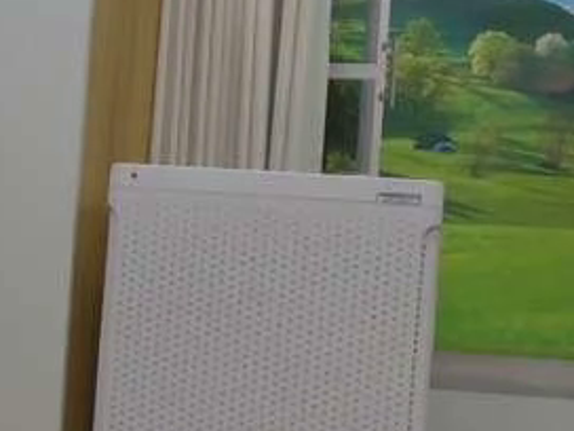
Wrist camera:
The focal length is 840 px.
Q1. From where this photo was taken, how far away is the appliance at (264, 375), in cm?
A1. ~133.0 cm

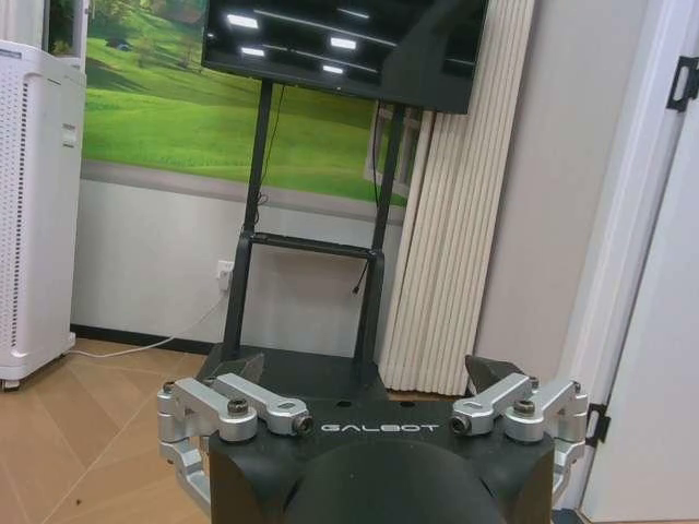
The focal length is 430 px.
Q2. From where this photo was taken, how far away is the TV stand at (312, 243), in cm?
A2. ~164.5 cm

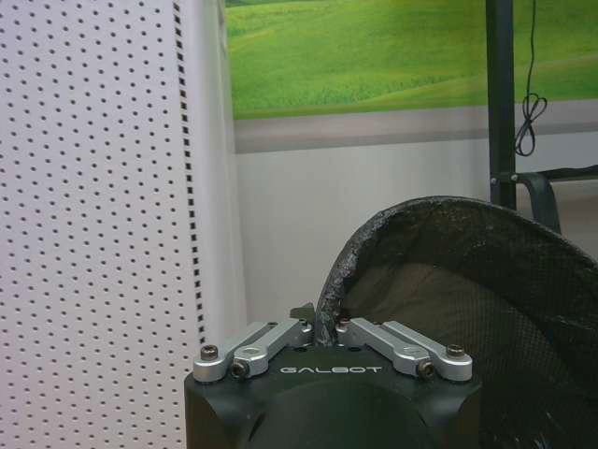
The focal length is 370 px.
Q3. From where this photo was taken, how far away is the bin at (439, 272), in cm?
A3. ~28.2 cm

